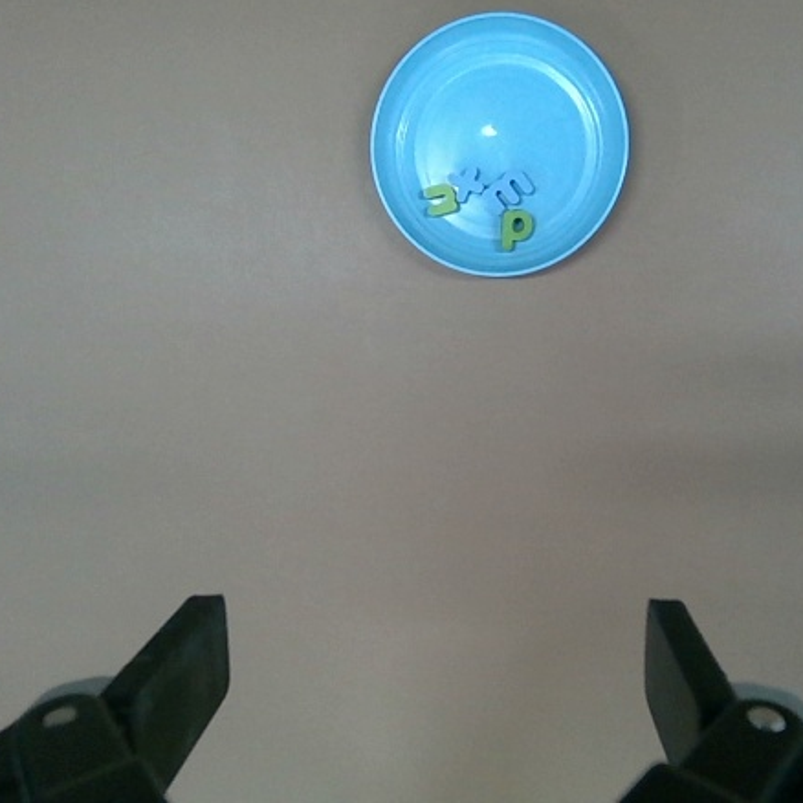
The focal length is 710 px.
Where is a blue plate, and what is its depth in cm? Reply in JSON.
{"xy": [501, 129], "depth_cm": 56.6}
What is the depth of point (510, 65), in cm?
55.5
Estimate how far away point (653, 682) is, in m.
0.144
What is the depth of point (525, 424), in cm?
59.9
